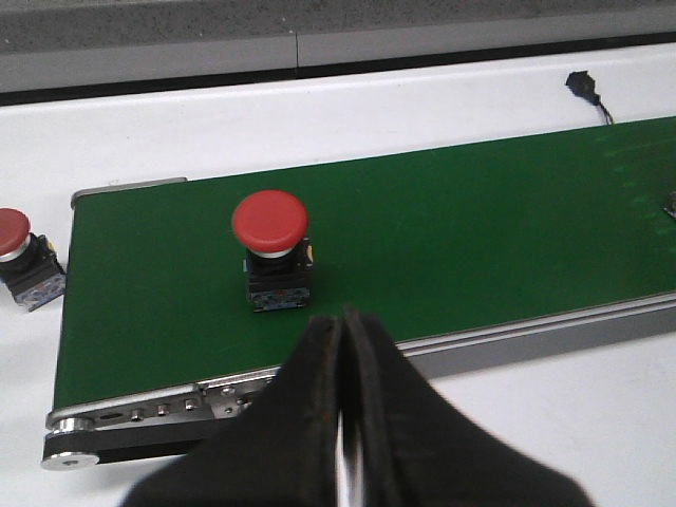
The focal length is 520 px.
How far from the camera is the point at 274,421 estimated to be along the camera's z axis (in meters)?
0.073

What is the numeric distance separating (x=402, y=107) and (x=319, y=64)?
101 mm

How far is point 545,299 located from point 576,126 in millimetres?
262

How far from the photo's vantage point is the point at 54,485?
1.041 feet

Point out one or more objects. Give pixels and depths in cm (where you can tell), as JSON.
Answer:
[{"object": "black cable connector", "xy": [584, 87]}, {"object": "white counter", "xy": [316, 117], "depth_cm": 51.0}, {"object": "red button", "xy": [270, 223], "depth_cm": 26.0}]

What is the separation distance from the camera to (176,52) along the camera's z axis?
49.8 cm

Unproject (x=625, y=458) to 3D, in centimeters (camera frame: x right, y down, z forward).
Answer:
(18.4, 14.7, 33.4)

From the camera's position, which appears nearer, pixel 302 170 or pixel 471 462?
pixel 471 462

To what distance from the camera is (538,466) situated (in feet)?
0.206

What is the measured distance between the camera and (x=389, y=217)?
14.10 inches

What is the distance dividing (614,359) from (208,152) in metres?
0.372

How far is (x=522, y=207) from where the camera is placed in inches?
14.40

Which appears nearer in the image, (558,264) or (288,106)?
(558,264)

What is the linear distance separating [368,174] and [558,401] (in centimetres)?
20.4

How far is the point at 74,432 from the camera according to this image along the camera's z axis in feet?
0.881

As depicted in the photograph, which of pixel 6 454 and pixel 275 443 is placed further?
pixel 6 454

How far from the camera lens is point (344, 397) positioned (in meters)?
0.108

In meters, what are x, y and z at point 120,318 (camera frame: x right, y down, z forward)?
(-0.129, 0.052, 0.309)
